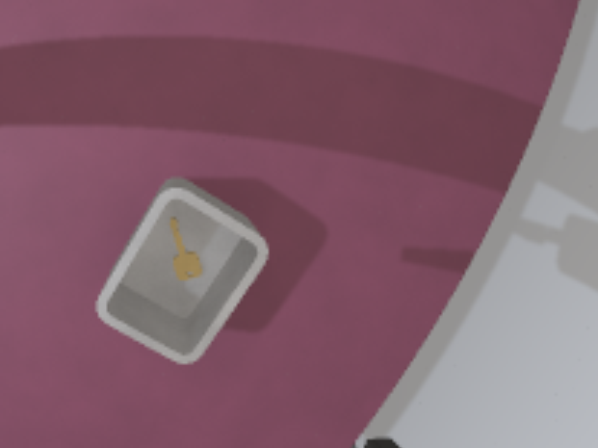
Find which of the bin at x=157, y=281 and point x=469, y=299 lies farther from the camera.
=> Point x=469, y=299
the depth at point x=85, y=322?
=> Approximately 34.0 cm
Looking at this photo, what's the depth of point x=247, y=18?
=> Approximately 32.9 cm
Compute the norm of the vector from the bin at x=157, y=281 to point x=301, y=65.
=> Approximately 19.3 cm
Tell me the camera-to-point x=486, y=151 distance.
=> Approximately 39.3 cm
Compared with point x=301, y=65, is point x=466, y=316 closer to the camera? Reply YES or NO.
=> NO
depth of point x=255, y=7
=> Approximately 32.9 cm
